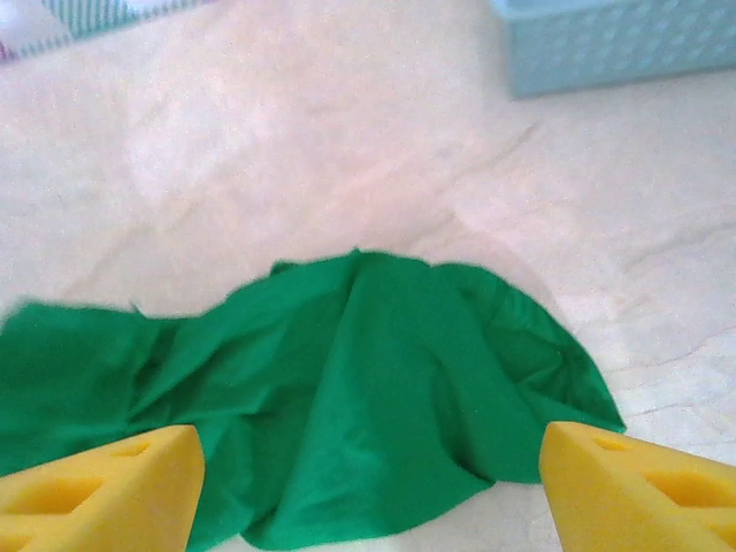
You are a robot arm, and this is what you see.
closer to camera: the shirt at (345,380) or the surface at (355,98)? shirt at (345,380)
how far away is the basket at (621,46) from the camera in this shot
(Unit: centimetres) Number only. 29.5
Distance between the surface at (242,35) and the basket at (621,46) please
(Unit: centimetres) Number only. 34.4
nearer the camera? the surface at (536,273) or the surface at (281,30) surface at (536,273)
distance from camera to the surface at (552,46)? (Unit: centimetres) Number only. 29.6
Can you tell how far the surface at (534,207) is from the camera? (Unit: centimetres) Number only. 31.8
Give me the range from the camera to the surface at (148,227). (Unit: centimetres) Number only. 39.7
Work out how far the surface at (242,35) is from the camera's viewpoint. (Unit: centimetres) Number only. 45.2
